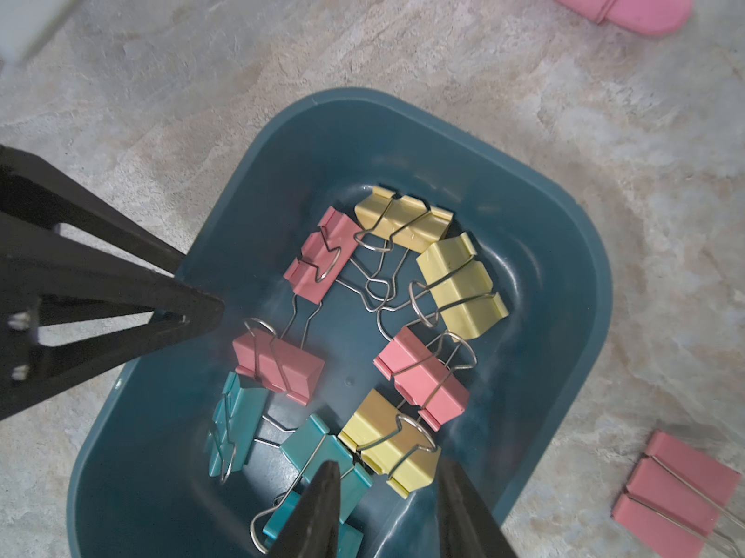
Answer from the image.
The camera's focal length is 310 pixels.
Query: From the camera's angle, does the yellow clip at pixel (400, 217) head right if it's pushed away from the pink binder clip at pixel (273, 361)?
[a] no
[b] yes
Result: [b] yes
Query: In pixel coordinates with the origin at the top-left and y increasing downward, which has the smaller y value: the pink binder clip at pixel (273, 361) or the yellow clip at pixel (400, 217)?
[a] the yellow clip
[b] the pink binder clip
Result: [a] the yellow clip
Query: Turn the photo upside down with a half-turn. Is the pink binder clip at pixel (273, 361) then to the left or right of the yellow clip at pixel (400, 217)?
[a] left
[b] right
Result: [b] right
